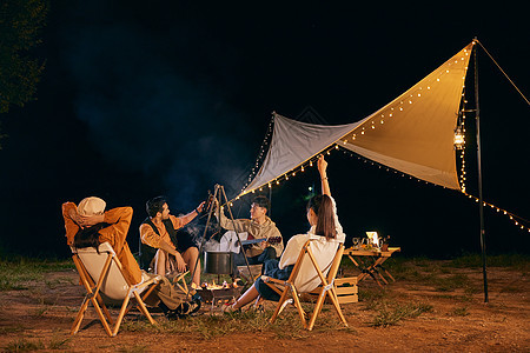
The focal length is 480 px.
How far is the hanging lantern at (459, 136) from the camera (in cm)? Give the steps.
Edge pixels: (459, 126), (459, 149)
True span: about 24.9 cm
Span in pixels = 149 - 126 = 23 px
Distance from the camera = focal length * true span / span in pixels = 480 * 24.9 / 23 = 519.7 cm
